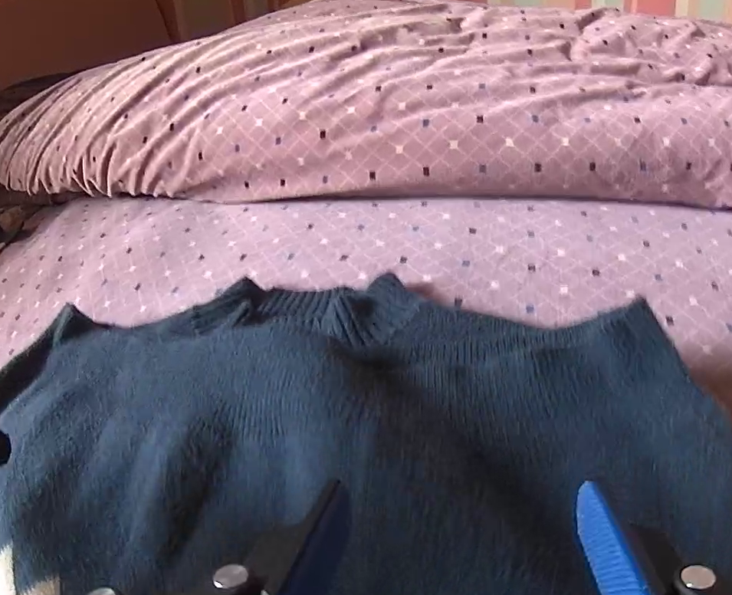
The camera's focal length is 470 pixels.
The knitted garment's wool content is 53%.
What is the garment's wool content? The garment's wool content is 53%.
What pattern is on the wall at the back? Striped
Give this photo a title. Dark Blue Sweater Laid Out on a Bed
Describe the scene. A dark blue knitted sweater is laid out on a bed with pinkish-purple bedding covered in small squares and a light lattice. Behind it is a bunched-up cover in a similar print. Two blue-tipped gripper fingers reach in from the bottom edge.
Tell which is farther away: the rumpled purple duvet at (500, 110) or the small knitted sweater at (323, 438). Reply in plain English. The rumpled purple duvet lies farther out.
